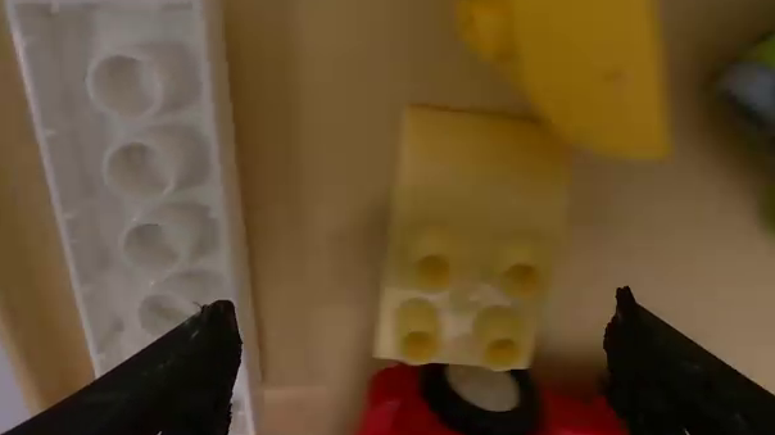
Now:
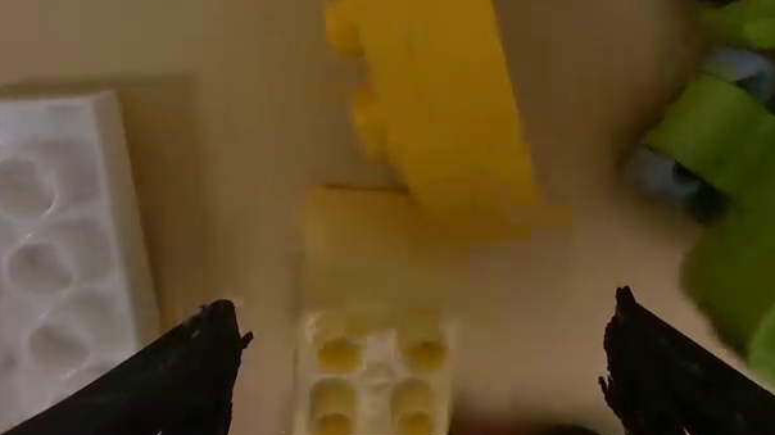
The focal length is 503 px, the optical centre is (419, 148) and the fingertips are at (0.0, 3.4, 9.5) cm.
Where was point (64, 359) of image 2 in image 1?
[154, 262]
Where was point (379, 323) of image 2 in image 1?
[472, 243]
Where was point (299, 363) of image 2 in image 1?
[386, 280]
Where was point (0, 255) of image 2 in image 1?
[101, 152]
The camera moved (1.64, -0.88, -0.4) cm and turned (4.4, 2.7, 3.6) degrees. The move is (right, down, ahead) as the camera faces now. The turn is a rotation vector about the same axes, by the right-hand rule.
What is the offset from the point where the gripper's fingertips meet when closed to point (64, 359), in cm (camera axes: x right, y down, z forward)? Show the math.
Match in image 1: (154, 262)
Lens distortion: small
Without the rotation = (154, 262) rotated by (-4.4, -2.7, -3.6) degrees = (126, 325)
Parallax in x = 126 − 64 = 62 px
Pixels from centre = 126 − 419 = -293 px
Depth = (focal length × move right − pixels from centre × move ahead) ÷ parallax = (503 × 1.64 − (-293) × (-0.4)) ÷ 62 = (824.92 − 117.2) ÷ 62 = 707.72 ÷ 62 = 11.4 cm
Right of the camera = (x − centre x) × depth ÷ focal length = (64 − 419) × 11.4 ÷ 503 = -8.0 cm
Down from the camera = (y − centre y) × depth ÷ focal length = (359 − 148) × 11.4 ÷ 503 = 4.8 cm
From the fingertips = (right, down, depth) − fingertips = (-8.0, 4.8, 11.4) − (0.0, 3.4, 9.5) = (-8.0, 1.4, 1.9) cm
Between the fingers? no
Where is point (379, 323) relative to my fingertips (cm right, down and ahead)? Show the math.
Match in image 1: (472, 243)
Lens distortion: small
Without the rotation = (472, 243) rotated by (-4.4, -2.7, -3.6) degrees = (456, 280)
Parallax in x = 456 − 379 = 77 px
Pixels from centre = 456 − 419 = 37 px
Depth = (focal length × move right − pixels from centre × move ahead) ÷ parallax = (503 × 1.64 − 37 × (-0.4)) ÷ 77 = (824.92 − (-14.8)) ÷ 77 = 839.72 ÷ 77 = 10.9 cm
Right of the camera = (x − centre x) × depth ÷ focal length = (379 − 419) × 10.9 ÷ 503 = -0.9 cm
Down from the camera = (y − centre y) × depth ÷ focal length = (323 − 148) × 10.9 ÷ 503 = 3.8 cm
From the fingertips = (right, down, depth) − fingertips = (-0.9, 3.8, 10.9) − (0.0, 3.4, 9.5) = (-0.9, 0.4, 1.4) cm
Between the fingers? maybe
